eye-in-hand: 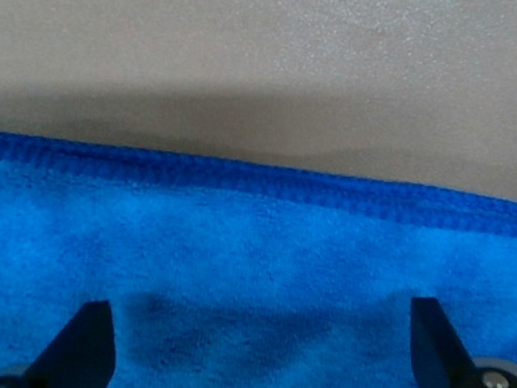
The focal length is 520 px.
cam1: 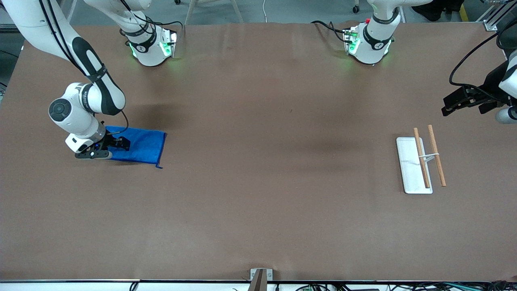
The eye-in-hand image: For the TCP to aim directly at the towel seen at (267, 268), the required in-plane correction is 2 mm right and 19 mm up.
